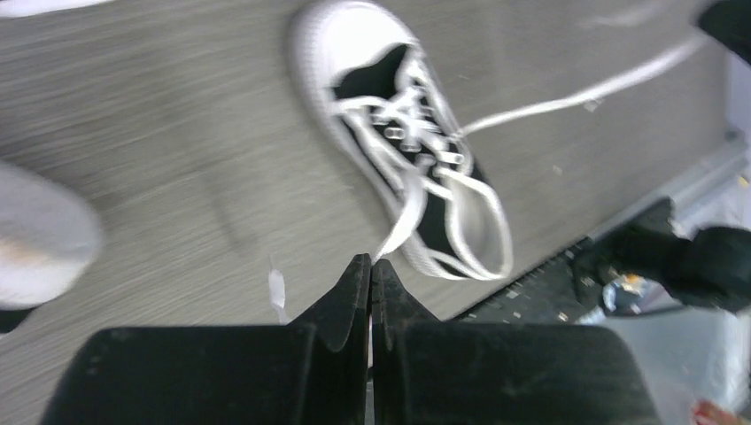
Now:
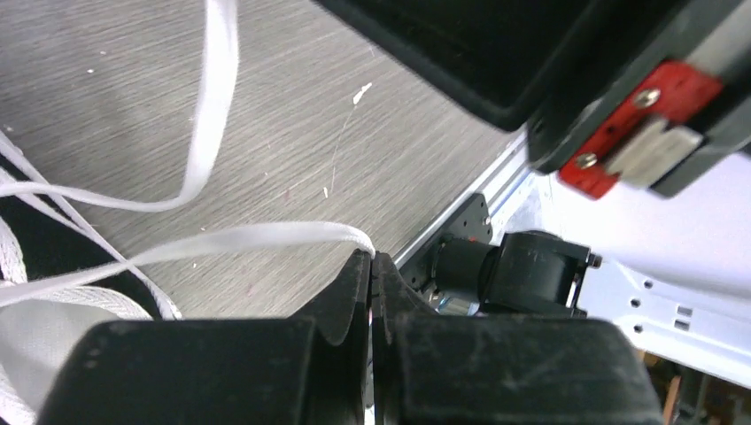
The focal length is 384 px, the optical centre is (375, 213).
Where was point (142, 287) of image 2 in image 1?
hidden
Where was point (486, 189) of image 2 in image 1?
[675, 196]
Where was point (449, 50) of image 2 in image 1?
moved
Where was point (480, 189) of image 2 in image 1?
[668, 194]
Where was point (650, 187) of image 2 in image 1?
moved
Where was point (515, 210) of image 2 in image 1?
[700, 222]
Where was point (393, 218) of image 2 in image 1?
[597, 201]
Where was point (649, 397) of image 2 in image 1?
on the gripper
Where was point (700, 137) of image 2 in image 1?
moved
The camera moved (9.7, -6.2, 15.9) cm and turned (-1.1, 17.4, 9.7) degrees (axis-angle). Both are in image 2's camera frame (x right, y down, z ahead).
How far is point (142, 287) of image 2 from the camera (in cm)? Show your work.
Same point in image 1: hidden, so can't triangulate
Depth by eye ≈ 21.7 cm
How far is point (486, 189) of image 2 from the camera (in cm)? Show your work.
Same point in image 1: (675, 196)
Lens distortion: small
With the camera's turn undone = (675, 196) rotated by (1.1, -17.4, -9.7) degrees = (514, 158)
Shift in y = 158 − 189 = -31 px
Pixels from centre = 158 − 213 = -55 px
Depth = (focal length × move down − pixels from centre × move ahead) ÷ shift = (384 × (-6.2) − (-55) × 15.9) ÷ (-31) = (-2380.8 − (-874.5)) ÷ (-31) = -1506.3 ÷ (-31) = 48.6 cm
